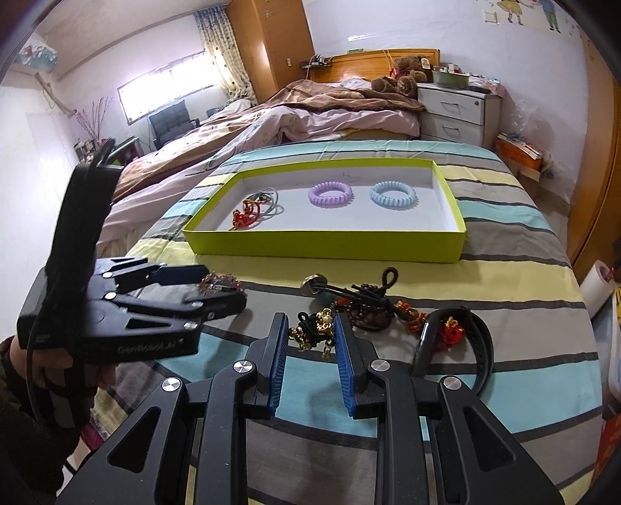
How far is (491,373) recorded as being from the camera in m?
0.107

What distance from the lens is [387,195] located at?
26.4 cm

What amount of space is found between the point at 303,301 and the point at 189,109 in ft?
9.985

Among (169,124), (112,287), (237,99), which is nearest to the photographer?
(112,287)

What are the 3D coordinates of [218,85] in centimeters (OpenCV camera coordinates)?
(-109.6, -214.3, 218.4)

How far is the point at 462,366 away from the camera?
11.9 centimetres

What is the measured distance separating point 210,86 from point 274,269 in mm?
3101

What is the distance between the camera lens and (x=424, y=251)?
176 millimetres

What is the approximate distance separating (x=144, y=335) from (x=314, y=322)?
0.298 feet

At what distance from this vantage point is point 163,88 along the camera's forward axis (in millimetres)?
1868

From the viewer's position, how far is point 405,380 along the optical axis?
0.068m

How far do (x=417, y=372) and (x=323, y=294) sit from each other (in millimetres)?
94

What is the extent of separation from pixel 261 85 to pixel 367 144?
8.292 ft

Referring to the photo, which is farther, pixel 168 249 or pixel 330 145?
pixel 330 145

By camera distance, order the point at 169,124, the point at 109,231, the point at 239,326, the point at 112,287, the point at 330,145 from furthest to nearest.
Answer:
the point at 169,124
the point at 109,231
the point at 330,145
the point at 239,326
the point at 112,287

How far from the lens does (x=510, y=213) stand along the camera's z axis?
20.2cm

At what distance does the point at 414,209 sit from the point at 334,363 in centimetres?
18.3

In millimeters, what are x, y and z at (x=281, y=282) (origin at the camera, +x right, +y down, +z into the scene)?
(-23, 19, 203)

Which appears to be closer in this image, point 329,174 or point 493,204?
point 493,204

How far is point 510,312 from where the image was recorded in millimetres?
131

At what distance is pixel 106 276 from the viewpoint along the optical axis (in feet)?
0.439

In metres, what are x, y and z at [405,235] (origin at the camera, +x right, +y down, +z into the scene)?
(0.074, -0.019, 0.170)

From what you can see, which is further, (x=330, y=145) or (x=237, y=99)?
(x=237, y=99)
